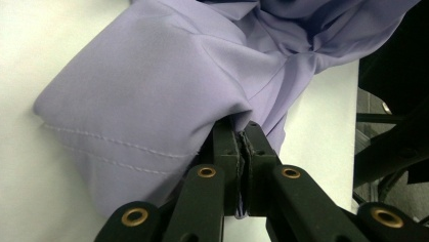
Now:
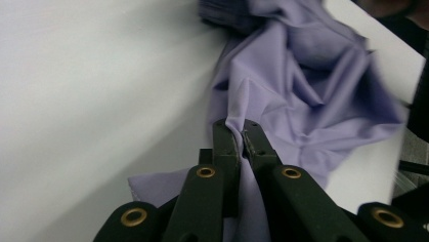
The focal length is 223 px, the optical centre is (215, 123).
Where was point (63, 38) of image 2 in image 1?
out of view
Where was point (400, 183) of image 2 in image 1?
hidden
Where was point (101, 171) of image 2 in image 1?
out of view
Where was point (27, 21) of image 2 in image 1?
out of view
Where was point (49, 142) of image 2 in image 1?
out of view
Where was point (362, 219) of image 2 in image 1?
on the gripper
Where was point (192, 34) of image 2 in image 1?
out of view
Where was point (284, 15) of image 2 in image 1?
out of view
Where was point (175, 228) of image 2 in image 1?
on the gripper
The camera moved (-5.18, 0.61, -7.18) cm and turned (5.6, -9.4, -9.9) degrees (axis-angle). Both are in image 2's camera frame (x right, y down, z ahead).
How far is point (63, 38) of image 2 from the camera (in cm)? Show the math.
Same point in image 1: out of view, so can't triangulate
Depth ≈ 16.1 cm
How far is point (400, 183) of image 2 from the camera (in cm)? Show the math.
Same point in image 1: hidden, so can't triangulate
Depth ≈ 112.6 cm
